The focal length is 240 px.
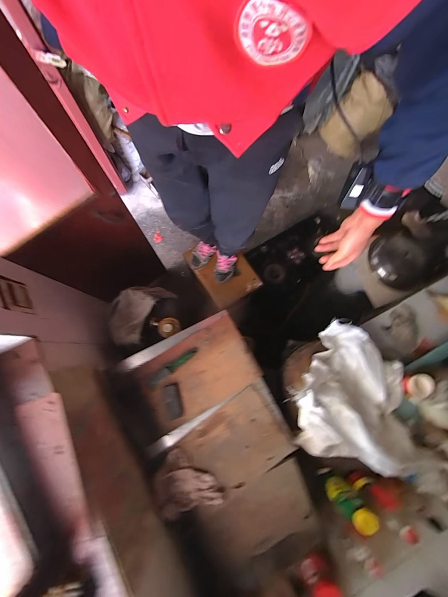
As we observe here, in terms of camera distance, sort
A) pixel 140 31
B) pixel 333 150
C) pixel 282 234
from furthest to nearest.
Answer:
pixel 333 150
pixel 282 234
pixel 140 31

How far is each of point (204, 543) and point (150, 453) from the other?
1.034ft

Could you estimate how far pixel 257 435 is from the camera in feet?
2.619

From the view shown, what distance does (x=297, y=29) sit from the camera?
147 millimetres

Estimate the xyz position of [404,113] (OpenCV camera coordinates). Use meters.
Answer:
(0.231, -0.236, 0.302)

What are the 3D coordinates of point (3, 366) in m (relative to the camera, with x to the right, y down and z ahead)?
(-0.570, 0.176, 0.611)

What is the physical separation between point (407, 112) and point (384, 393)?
2.806 ft

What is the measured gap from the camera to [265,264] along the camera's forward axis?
1.570m

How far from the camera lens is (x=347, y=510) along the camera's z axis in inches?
29.04

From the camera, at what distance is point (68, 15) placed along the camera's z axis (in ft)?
0.495

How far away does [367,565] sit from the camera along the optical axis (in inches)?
26.26

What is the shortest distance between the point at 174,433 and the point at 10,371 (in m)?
0.505

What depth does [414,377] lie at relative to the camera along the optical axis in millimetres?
840

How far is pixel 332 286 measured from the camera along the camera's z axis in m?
1.688

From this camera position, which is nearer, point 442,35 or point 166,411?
point 442,35

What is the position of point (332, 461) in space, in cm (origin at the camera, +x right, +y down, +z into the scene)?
(43.1, 64.8, 93.8)

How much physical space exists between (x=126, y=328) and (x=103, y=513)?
0.520 meters

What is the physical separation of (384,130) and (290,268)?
1.260 m

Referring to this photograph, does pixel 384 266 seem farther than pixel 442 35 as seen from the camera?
Yes

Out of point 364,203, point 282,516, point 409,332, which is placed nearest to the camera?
point 364,203

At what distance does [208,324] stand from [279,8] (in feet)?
2.672

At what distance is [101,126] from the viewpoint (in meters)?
1.281

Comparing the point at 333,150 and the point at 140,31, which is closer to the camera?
the point at 140,31
